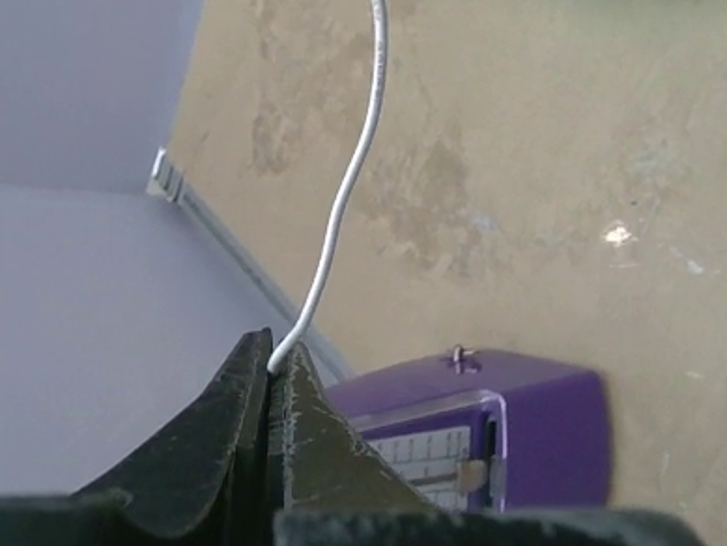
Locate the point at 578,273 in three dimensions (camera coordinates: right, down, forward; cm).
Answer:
(11.6, 0.0, 40.4)

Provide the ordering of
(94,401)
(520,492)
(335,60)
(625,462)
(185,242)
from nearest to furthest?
(520,492), (625,462), (94,401), (335,60), (185,242)

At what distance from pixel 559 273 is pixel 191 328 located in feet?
1.164

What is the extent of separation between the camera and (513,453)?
356 millimetres

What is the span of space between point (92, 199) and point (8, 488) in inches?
16.88

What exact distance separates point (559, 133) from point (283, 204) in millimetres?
278

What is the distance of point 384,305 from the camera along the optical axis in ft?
1.720

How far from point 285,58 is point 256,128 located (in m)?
0.071

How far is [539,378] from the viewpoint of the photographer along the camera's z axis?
38.2cm

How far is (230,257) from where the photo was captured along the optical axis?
0.715m

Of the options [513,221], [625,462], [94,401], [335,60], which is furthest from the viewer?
[335,60]

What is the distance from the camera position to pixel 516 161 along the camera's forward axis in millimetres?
434

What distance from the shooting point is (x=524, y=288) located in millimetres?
431

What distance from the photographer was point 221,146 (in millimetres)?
706

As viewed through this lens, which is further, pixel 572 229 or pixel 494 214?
pixel 494 214

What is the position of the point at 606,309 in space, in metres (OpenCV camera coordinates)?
(0.127, 0.018, 0.392)

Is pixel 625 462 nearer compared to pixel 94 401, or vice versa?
pixel 625 462

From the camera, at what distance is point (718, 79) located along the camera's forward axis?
34.4 centimetres

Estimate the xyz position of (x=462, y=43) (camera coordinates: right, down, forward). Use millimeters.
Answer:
(63, -147, 463)

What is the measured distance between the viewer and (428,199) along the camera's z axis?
48.9 centimetres

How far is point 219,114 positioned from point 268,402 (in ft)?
2.108

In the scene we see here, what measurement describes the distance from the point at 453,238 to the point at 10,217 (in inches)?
18.57

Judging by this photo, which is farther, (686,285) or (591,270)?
(591,270)
